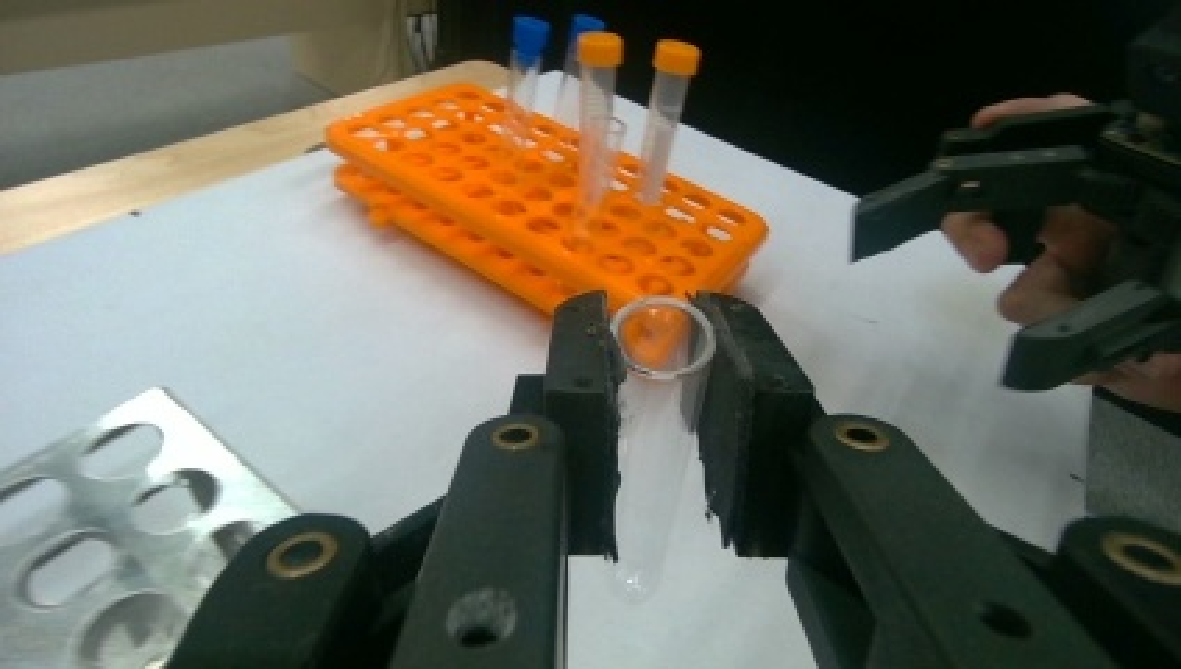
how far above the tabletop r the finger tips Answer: 14.5 cm
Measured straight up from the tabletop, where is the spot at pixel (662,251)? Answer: 4.8 cm
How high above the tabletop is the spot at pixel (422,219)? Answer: 2.0 cm
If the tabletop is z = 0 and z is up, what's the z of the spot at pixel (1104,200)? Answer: 13.6 cm
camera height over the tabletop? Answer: 22.0 cm
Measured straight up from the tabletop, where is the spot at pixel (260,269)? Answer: 0.0 cm
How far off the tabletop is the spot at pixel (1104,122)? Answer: 15.4 cm
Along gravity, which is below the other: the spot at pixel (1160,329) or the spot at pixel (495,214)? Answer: the spot at pixel (495,214)
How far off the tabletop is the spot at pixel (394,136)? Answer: 4.8 cm
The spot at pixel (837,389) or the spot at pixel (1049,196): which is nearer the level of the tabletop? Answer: the spot at pixel (837,389)
